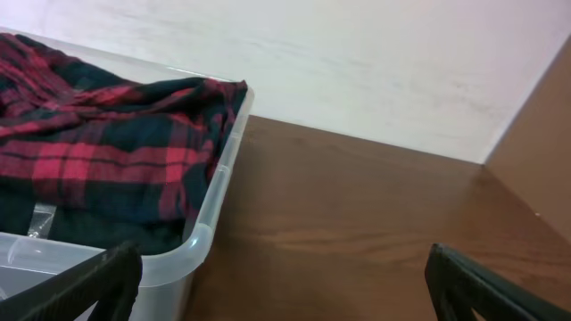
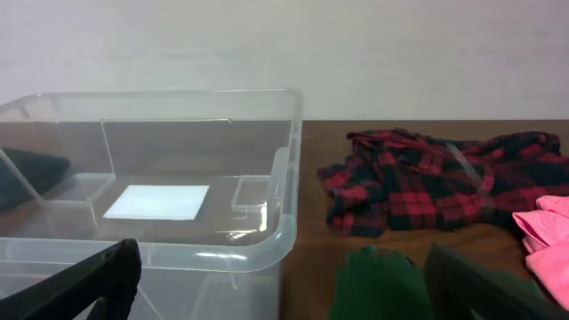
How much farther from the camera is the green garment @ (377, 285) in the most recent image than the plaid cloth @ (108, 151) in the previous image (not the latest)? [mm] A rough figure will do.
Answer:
60
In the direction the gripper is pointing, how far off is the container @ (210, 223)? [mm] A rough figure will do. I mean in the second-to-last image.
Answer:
53
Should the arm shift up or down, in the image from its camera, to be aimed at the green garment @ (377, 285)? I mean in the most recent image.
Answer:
down
